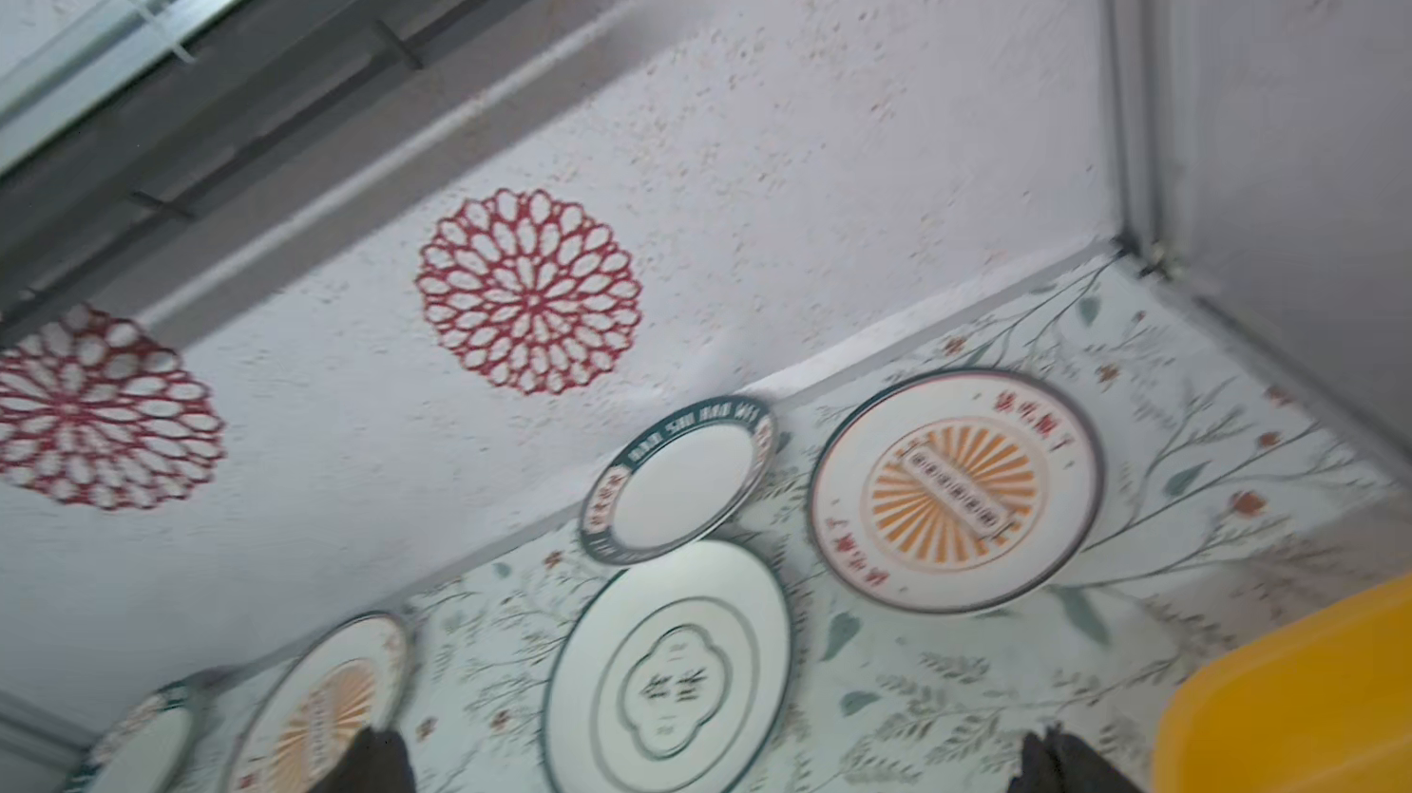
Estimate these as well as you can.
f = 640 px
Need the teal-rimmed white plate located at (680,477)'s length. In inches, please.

7.1 in

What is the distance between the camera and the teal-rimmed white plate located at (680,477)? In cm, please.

53.6 cm

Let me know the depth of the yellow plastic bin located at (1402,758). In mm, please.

233 mm

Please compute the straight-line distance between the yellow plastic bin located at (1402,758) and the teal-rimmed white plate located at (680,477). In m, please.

0.422 m

